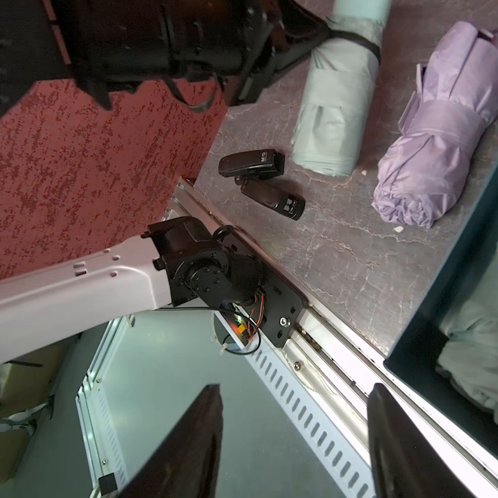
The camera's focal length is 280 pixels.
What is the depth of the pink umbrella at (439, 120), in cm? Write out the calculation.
Physical span: about 6.7 cm
Edges: (407, 106), (479, 139)
Apparent span = sqrt((479 - 407)^2 + (139 - 106)^2) = 79 px
Depth = focal length * physical span / apparent span = 280 * 6.7 / 79 = 23.7 cm
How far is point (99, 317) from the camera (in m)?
0.257
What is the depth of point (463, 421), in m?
0.141
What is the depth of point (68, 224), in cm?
51.5
